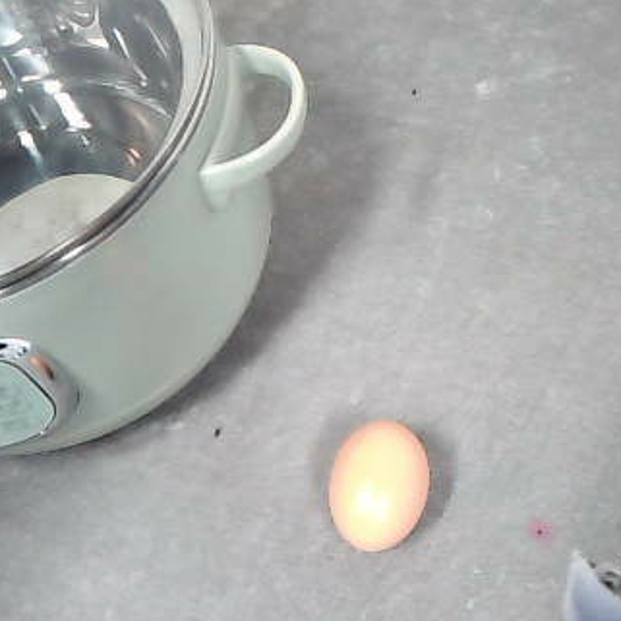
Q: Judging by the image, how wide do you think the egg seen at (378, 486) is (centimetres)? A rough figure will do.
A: 4 cm.
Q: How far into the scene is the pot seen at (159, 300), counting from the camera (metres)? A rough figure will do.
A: 0.36 m.
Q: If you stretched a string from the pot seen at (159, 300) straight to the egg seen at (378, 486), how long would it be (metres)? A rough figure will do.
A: 0.12 m.
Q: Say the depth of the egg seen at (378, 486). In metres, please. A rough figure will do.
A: 0.37 m.
